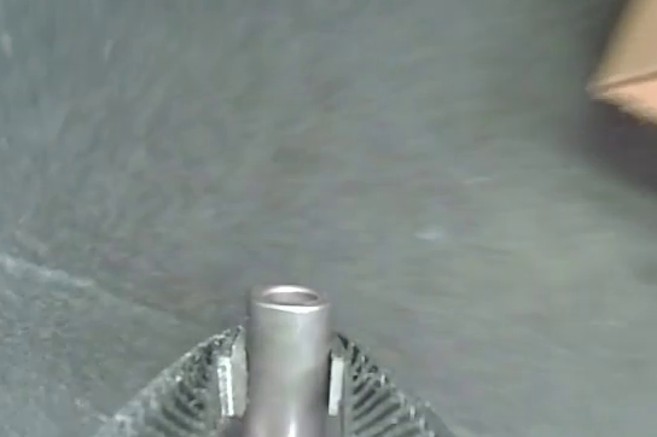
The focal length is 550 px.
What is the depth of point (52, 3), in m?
0.151
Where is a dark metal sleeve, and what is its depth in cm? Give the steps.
Location: (289, 342)
Edges: (249, 375), (325, 376)
Size in pixels = sqrt((325 - 249)**2 + (376 - 375)**2) = 76 px
Actual size ~ 1.7 cm
Distance = focal length * actual size / size in pixels = 550 * 1.7 / 76 = 12.3 cm
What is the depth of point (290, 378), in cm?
11.9
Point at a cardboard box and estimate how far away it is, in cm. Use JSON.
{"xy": [644, 57], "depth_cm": 13.2}
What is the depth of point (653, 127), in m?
0.147
